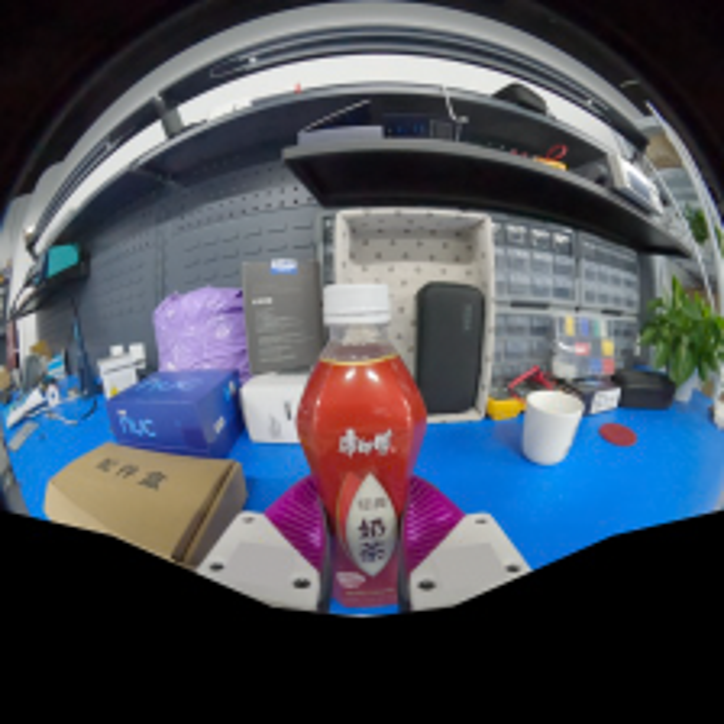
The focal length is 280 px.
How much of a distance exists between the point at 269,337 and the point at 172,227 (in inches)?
23.40

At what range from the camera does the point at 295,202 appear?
62.6 cm

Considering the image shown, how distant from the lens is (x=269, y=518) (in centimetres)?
9.3

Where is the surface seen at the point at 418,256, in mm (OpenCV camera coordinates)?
(98, -184, 474)

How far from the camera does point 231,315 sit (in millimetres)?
475

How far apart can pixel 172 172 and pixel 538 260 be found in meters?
1.032

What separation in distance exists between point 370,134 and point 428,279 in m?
0.288

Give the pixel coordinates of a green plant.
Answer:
(686, 337)

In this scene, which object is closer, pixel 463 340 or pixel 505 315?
pixel 463 340

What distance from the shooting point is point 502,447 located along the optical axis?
0.369m

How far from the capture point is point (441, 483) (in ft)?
1.013

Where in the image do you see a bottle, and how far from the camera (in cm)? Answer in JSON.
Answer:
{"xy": [360, 444], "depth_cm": 9.4}

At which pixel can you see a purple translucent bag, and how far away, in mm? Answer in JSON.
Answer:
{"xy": [202, 331], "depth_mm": 456}

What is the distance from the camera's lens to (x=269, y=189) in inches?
24.20

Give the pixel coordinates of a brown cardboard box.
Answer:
[137,505]

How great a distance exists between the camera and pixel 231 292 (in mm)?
479

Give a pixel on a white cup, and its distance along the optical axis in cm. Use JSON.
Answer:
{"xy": [554, 428], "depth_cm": 28.2}

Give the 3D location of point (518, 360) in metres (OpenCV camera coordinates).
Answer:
(0.326, 0.000, 0.531)

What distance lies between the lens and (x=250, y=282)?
432 mm

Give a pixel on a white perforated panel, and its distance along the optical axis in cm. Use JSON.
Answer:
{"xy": [408, 260], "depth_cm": 47.7}

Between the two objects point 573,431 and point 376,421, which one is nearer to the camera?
point 376,421

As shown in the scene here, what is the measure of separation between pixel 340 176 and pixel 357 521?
0.536 meters

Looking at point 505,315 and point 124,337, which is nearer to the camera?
point 505,315
